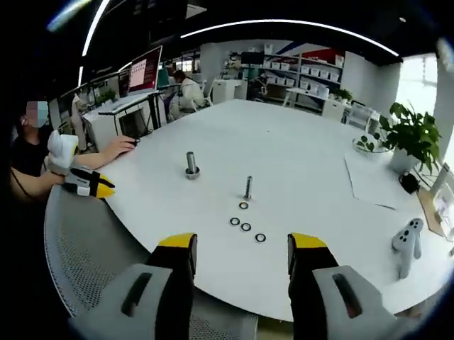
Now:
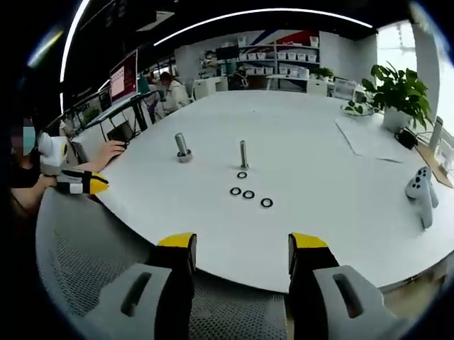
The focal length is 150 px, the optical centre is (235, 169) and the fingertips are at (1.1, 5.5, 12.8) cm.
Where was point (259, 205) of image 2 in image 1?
[254, 239]
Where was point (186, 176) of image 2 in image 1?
[191, 195]
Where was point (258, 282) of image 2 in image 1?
[241, 304]
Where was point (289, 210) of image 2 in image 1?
[279, 247]
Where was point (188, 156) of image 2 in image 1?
[195, 174]
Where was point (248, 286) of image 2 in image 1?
[233, 306]
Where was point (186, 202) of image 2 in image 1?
[188, 223]
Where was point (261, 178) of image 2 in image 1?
[260, 210]
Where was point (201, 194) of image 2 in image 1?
[202, 218]
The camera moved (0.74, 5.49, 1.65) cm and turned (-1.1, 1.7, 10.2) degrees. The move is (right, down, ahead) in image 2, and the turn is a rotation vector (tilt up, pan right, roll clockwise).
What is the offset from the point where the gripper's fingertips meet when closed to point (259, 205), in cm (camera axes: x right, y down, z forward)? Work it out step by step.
In image 1: (254, 239)
Lens distortion: too large to triangulate
Depth by eye ≈ 22.9 cm
Right of the camera ≈ 3.9 cm
Down from the camera ≈ 5.7 cm
From the fingertips = (right, down, depth) − fingertips = (3.9, 5.7, 22.9) − (1.1, 5.5, 12.8) = (2.8, 0.2, 10.1) cm
Between the fingers? no
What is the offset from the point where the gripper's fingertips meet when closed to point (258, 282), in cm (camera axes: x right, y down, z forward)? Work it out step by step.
In image 1: (241, 304)
Lens distortion: too large to triangulate
Depth by eye ≈ 13.6 cm
Right of the camera ≈ 2.7 cm
Down from the camera ≈ 13.2 cm
From the fingertips = (right, down, depth) − fingertips = (2.7, 13.2, 13.6) − (1.1, 5.5, 12.8) = (1.6, 7.7, 0.8) cm
Between the fingers? no
